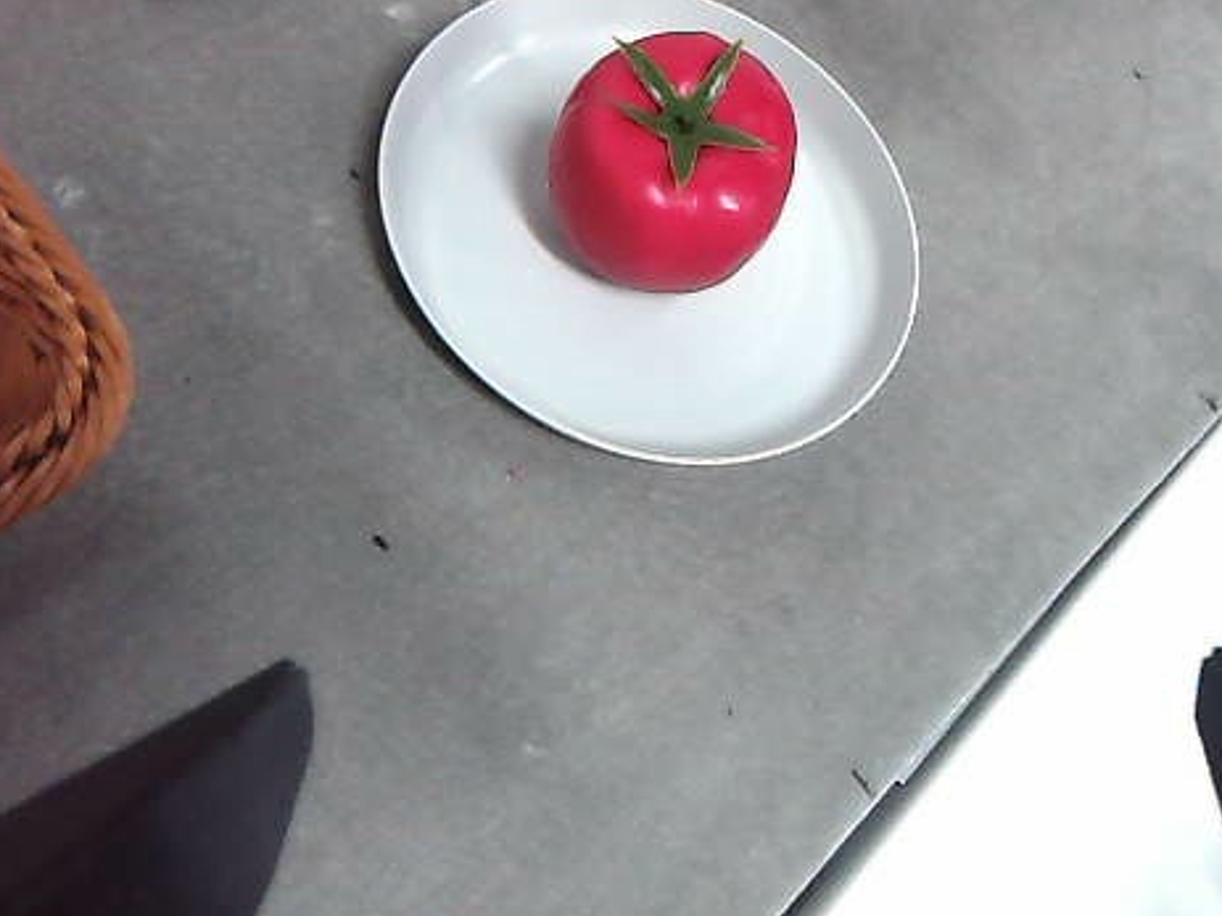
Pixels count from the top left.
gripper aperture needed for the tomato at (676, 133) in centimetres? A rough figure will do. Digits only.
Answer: 7
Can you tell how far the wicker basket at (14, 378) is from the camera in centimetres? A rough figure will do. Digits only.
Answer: 28
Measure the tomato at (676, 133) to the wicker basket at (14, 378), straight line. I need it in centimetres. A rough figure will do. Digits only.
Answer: 18
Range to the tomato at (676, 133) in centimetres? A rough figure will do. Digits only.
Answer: 36
